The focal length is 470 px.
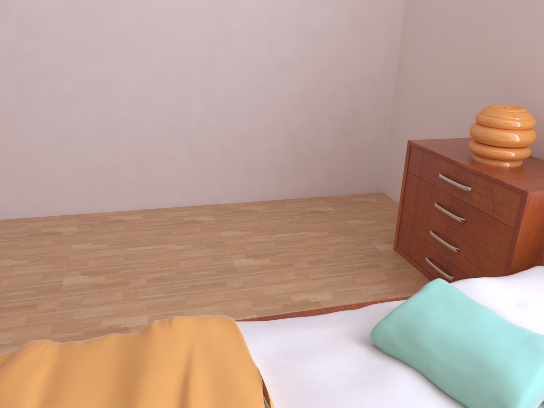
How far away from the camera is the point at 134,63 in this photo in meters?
2.75

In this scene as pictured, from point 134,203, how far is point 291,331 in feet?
6.41

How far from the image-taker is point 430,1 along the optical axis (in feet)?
9.23

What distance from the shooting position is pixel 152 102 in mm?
2854

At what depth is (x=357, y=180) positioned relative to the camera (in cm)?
344

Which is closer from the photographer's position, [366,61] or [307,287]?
[307,287]

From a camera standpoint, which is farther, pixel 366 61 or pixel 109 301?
pixel 366 61

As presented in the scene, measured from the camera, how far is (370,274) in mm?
2357

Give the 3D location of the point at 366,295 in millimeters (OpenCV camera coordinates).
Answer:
(434, 422, 2169)

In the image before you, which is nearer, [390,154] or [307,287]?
[307,287]

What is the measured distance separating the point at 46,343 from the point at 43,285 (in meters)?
0.99

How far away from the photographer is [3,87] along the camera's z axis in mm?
2610

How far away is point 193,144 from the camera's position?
3015 mm

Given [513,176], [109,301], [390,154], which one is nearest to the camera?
[513,176]

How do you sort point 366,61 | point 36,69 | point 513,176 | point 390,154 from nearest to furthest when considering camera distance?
point 513,176 < point 36,69 < point 366,61 < point 390,154

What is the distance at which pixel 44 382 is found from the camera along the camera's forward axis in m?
1.15

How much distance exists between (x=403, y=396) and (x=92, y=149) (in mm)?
2356

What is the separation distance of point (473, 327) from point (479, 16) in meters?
1.84

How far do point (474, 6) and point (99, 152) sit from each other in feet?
7.44

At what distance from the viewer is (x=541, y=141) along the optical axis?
6.93 ft

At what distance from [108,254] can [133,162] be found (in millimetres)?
707

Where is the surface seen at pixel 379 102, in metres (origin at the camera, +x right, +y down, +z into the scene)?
(0.74, -0.70, 3.27)

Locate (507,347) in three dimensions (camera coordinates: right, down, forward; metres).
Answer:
(0.58, 0.35, 1.16)
